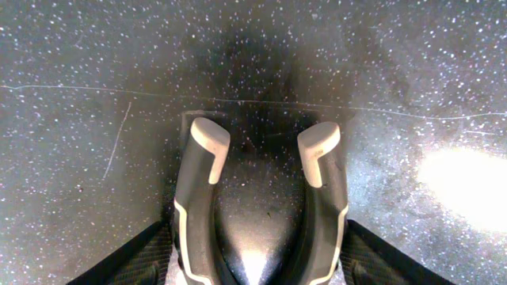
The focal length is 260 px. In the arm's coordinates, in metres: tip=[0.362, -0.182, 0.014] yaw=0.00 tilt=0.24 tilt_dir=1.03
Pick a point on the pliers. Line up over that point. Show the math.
Pliers: pixel (309, 268)
Where the gripper would land: (248, 234)
Gap right in the picture ≈ 0.020 m
Gap up in the picture ≈ -0.006 m
Picture right, in the arm's axes = (cos(yaw), sin(yaw)) = (cos(0.00), sin(0.00)) = (1.000, 0.000)
Picture up, in the arm's axes = (-sin(yaw), cos(yaw)) = (0.000, 1.000)
Move = gap right × picture right + gap up × picture up = 0.020 × (1.000, 0.000) + (-0.006) × (0.000, 1.000) = (0.020, -0.006) m
New position = tip + move = (0.362, -0.182) + (0.020, -0.006) = (0.382, -0.188) m
Distance to move = √(0.020² + (-0.006)²) = 0.021 m
Lined up before moving (within 0.02 m)? 0.021 ≥ 0.02, so no
